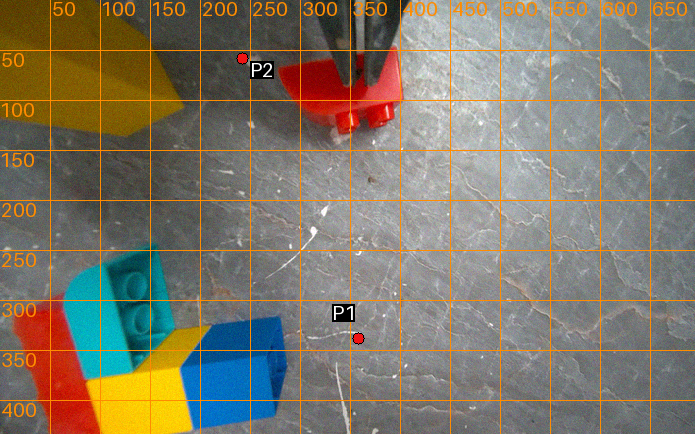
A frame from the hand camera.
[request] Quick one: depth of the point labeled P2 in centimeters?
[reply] 12.2 cm.
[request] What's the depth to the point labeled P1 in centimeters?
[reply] 15.1 cm.
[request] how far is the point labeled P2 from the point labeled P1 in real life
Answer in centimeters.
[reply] 15.4 cm.
